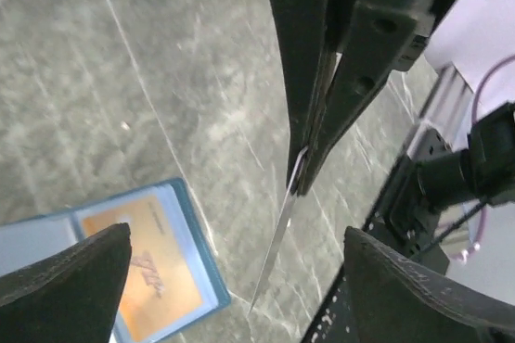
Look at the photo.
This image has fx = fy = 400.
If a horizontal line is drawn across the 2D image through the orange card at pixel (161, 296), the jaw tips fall above it.
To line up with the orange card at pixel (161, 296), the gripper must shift left.
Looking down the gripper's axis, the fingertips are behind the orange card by 3.0 cm.
